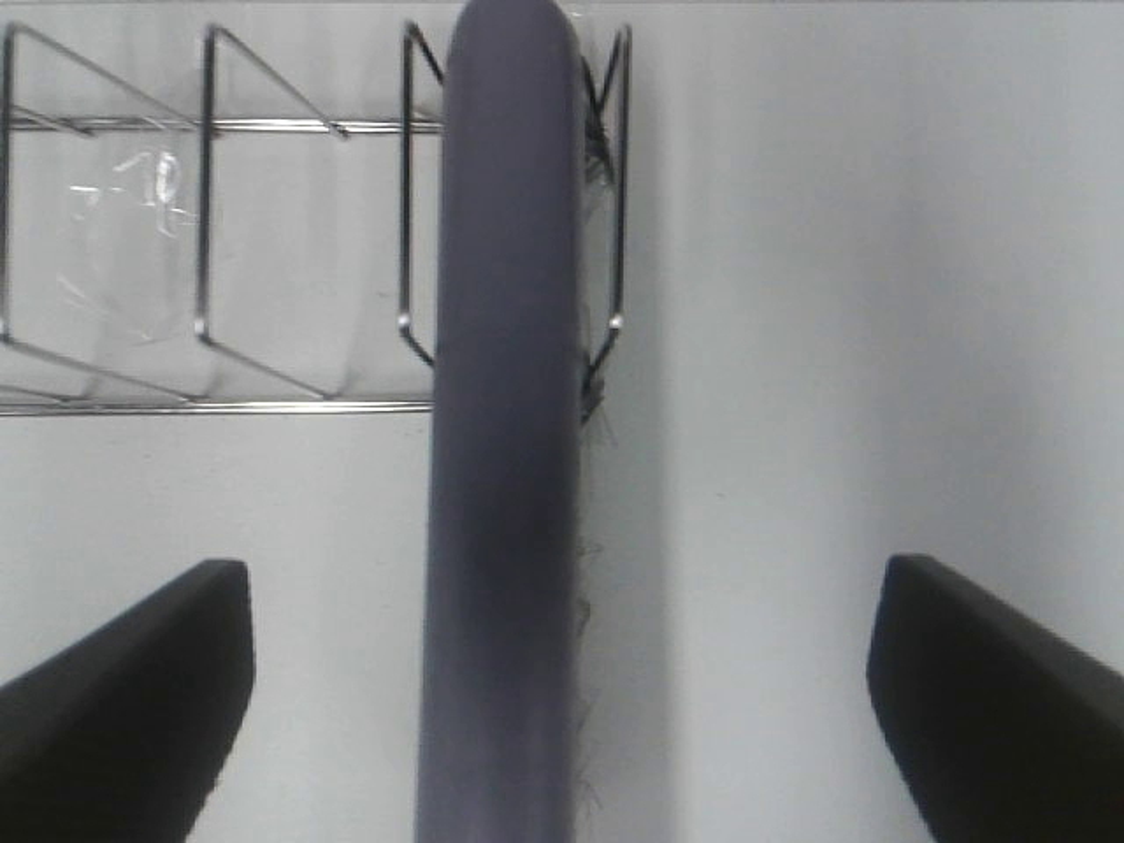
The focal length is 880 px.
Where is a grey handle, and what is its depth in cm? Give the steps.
Location: (504, 441)
Opposite edges: (433, 420), (579, 423)
Size in the image = √((579 − 433)² + (423 − 420)²) = 146 px
Physical size ≈ 2.7 cm
Distance from the camera = focal length × physical size / size in the image = 880 × 2.7 / 146 = 16.3 cm
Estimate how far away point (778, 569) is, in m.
0.258
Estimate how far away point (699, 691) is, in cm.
25.6
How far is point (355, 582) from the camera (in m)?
0.256
